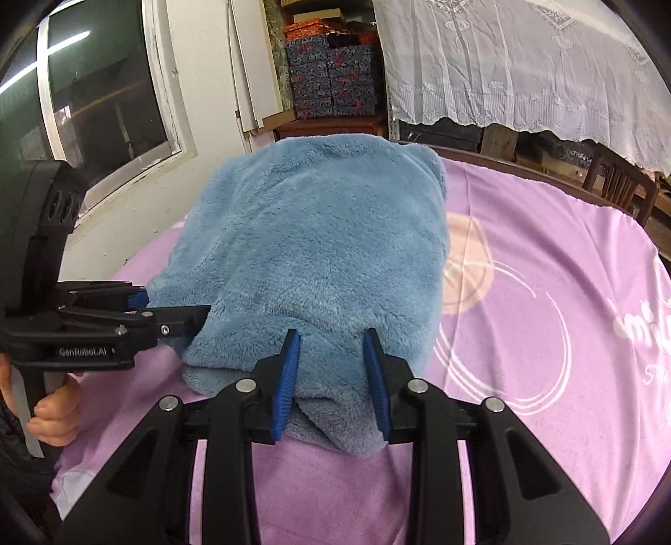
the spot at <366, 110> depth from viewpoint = 112.6 centimetres.
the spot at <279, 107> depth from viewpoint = 122.5 centimetres.
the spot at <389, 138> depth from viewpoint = 113.0 centimetres.
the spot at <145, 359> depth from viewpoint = 18.3 centimetres.
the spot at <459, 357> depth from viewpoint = 15.4 centimetres.
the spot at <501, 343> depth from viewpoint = 15.6 centimetres.
